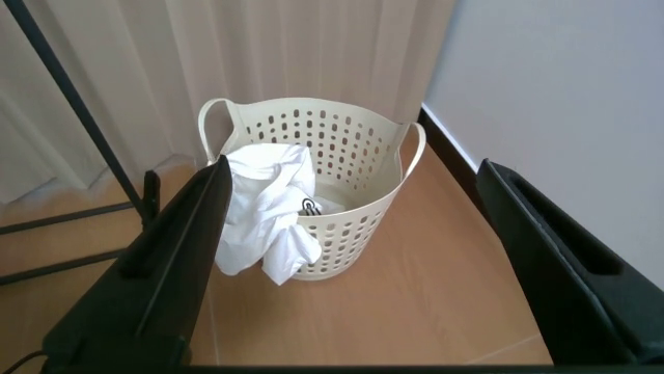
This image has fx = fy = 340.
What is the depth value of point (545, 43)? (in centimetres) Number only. 74.9
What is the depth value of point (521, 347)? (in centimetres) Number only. 78.1
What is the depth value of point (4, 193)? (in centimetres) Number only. 90.8
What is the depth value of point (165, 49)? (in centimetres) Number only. 80.8
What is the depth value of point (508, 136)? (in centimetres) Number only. 91.0
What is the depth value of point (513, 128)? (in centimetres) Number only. 88.9
